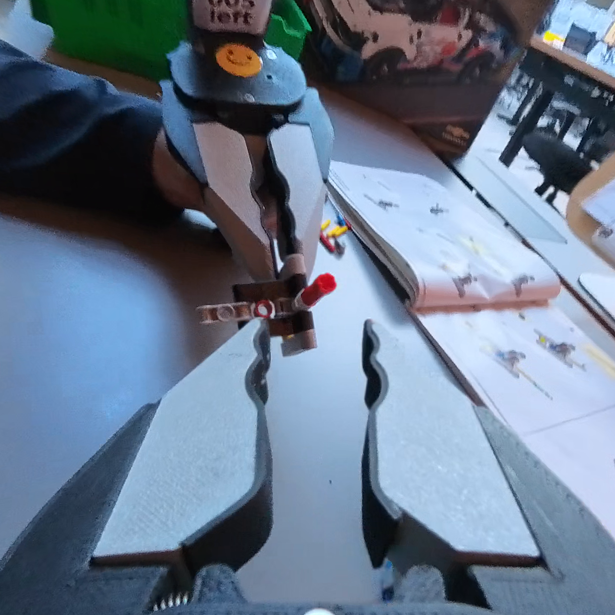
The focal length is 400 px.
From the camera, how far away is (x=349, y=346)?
0.287 metres

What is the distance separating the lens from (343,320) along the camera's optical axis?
1.006 feet

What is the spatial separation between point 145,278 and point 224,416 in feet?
0.702

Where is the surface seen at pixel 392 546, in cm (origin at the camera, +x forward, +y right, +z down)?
(6.6, 1.5, 4.4)

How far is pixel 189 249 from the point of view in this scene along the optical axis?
12.45 inches

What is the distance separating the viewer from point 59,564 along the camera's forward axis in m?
0.057

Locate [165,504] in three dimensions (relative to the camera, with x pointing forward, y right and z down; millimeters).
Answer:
(66, -25, 35)

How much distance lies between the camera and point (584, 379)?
1.090 ft

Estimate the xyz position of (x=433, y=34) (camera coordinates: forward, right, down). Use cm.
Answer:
(68.9, 19.9, -41.7)

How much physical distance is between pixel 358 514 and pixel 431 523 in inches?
5.85

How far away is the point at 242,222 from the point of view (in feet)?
0.656

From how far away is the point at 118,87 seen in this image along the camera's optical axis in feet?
1.620

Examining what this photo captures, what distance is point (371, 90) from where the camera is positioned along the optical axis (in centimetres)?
75.6

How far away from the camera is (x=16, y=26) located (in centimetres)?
52.6
